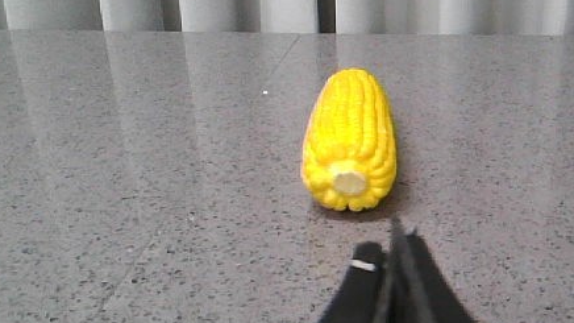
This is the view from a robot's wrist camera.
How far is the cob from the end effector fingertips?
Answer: 21.0 cm
